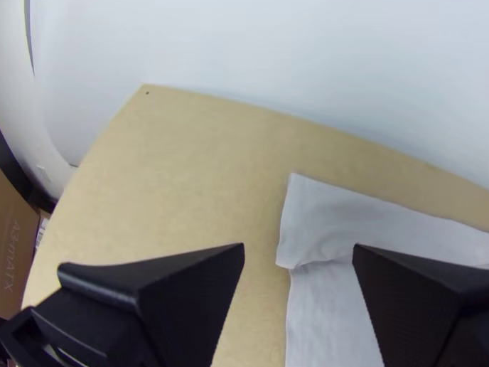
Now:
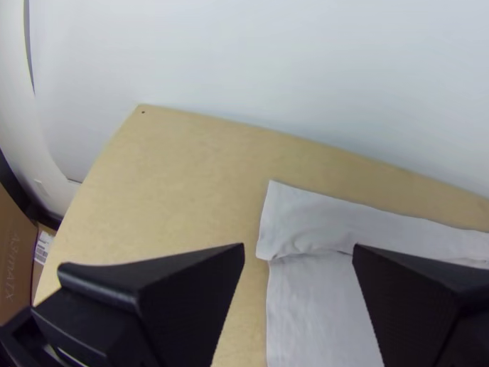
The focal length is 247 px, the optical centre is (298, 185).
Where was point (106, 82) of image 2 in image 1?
[108, 62]
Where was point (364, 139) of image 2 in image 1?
[393, 130]
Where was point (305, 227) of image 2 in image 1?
[331, 229]
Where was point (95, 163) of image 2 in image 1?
[91, 150]
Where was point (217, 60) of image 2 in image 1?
[233, 34]
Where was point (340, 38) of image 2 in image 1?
[373, 16]
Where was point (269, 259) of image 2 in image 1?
[291, 268]
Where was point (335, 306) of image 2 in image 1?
[362, 321]
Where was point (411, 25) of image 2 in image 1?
[450, 9]
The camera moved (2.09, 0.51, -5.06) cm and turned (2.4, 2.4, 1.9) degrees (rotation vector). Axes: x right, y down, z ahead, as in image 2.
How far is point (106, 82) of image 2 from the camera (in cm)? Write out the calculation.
Same point in image 1: (108, 62)
Lens distortion: too large to triangulate
Estimated depth ≈ 35.9 cm
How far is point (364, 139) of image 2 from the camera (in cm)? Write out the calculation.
Same point in image 1: (393, 130)
Lens distortion: too large to triangulate
Estimated depth ≈ 50.9 cm
